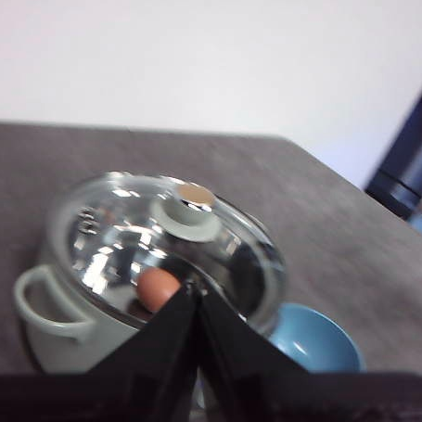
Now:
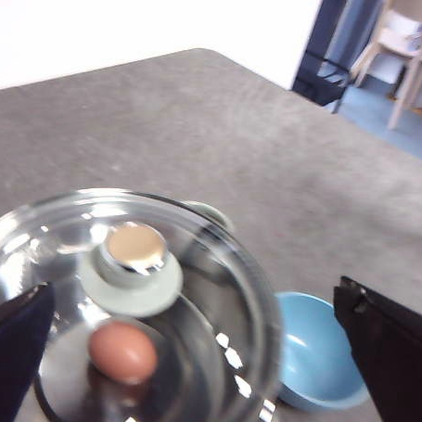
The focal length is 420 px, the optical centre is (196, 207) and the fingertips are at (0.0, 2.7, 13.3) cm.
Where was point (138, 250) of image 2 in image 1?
[195, 198]
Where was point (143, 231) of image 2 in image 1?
[202, 190]
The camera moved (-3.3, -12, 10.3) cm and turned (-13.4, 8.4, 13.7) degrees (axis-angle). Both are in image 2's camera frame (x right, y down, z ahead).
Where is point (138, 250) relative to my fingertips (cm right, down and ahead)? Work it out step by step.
Same point in image 1: (195, 198)
Lens distortion: small
Without the rotation = (195, 198) rotated by (13.4, -8.4, -13.7) degrees = (118, 106)
Disparity in y = 106 - 250 = -144 px
Pixels from centre = 106 - 207 = -101 px
Depth = (focal length * move down - pixels from centre * move ahead) / disparity = (420 * (-12) - (-101) * 10.3) / (-144) = (-5040 - (-1040.3)) / (-144) = -3999.7 / (-144) = 27.8 cm
Right of the camera = (x - centre x) * depth / focal length = (138 - 196) * 27.8 / 420 = -3.8 cm
Down from the camera = (y - centre y) * depth / focal length = (250 - 207) * 27.8 / 420 = 2.8 cm
Offset = (right, down, depth) - fingertips = (-3.8, 2.8, 27.8) - (0.0, 2.7, 13.3) = (-3.8, 0.1, 14.5) cm
Is that point where the fingertips would close? no
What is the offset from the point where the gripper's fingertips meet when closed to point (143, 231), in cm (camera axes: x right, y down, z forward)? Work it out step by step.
Same point in image 1: (202, 190)
Lens distortion: small
Without the rotation = (202, 190) rotated by (13.4, -8.4, -13.7) degrees = (123, 96)
Disparity in y = 96 - 231 = -135 px
Pixels from centre = 96 - 207 = -111 px
Depth = (focal length * move down - pixels from centre * move ahead) / disparity = (420 * (-12) - (-111) * 10.3) / (-135) = (-5040 - (-1143.3)) / (-135) = -3896.7 / (-135) = 28.9 cm
Right of the camera = (x - centre x) * depth / focal length = (143 - 196) * 28.9 / 420 = -3.6 cm
Down from the camera = (y - centre y) * depth / focal length = (231 - 207) * 28.9 / 420 = 1.7 cm
Offset = (right, down, depth) - fingertips = (-3.6, 1.7, 28.9) - (0.0, 2.7, 13.3) = (-3.6, -1.0, 15.6) cm
Is that point where the fingertips would close? no
